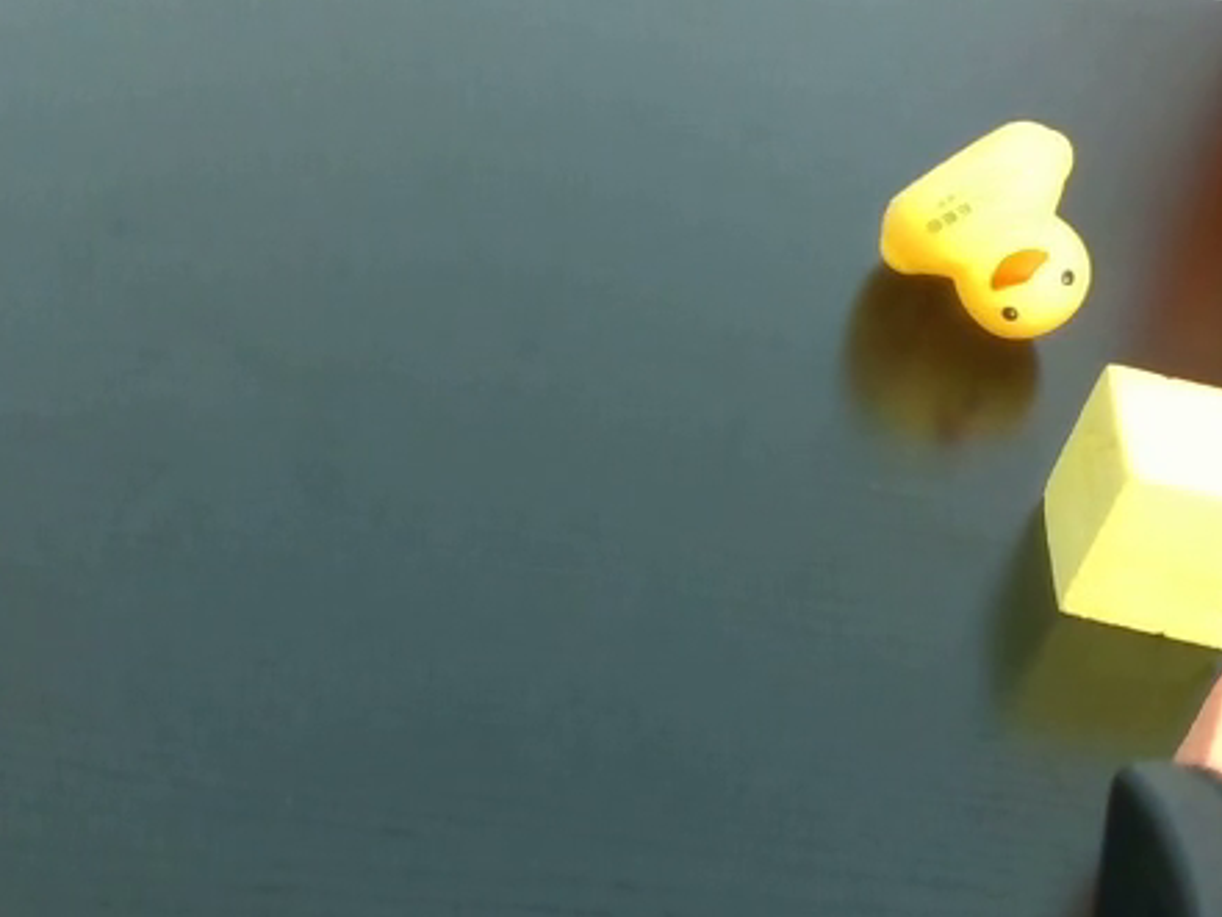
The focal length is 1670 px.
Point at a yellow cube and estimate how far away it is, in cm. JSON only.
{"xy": [1179, 488], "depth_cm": 30.6}
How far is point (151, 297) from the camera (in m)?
0.351
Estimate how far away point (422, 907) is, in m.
0.251
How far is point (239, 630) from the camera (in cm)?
28.6
